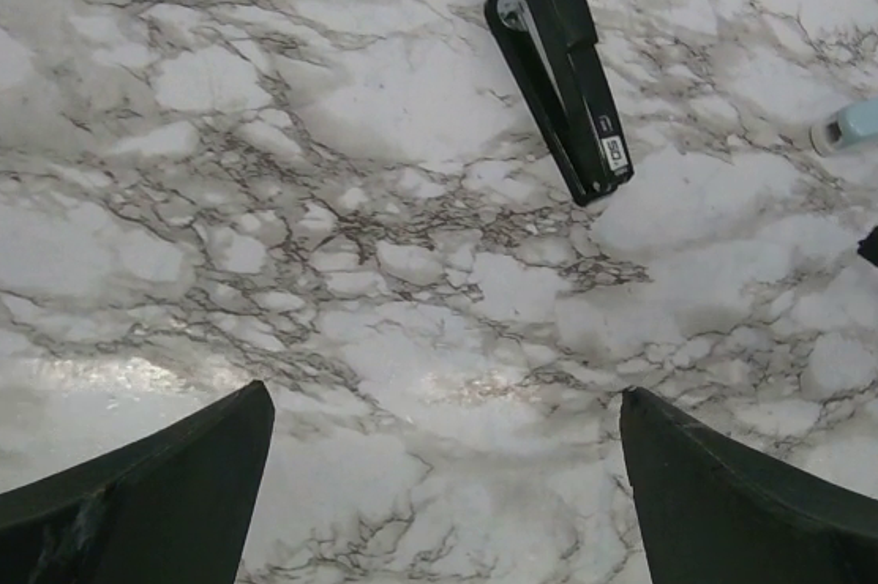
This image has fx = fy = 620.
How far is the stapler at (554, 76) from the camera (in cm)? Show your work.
True span ≈ 5.3 cm
Endpoints: (522, 90), (599, 58)
Span in the image = √((599 - 522)² + (90 - 58)²) = 83 px
Distance from the camera = focal length × true span / span in the image = 620 × 5.3 / 83 = 39.6 cm
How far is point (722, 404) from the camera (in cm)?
41.8
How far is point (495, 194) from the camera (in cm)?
38.5
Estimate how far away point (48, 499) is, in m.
0.081
